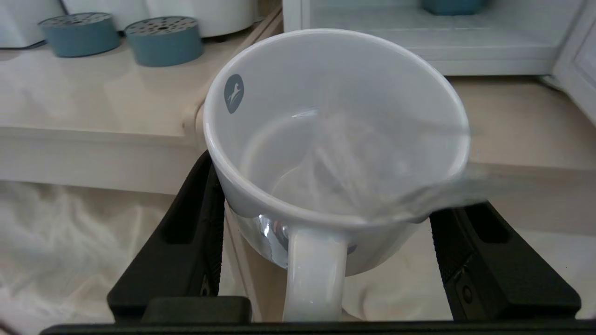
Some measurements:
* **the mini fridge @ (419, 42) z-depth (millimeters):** 394
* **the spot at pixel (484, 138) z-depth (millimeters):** 315
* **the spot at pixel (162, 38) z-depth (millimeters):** 464
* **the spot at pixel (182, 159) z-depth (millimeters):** 352
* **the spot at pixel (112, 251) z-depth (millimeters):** 674
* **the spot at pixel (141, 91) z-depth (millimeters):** 416
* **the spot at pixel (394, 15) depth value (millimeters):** 483
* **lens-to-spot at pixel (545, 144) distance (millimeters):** 307
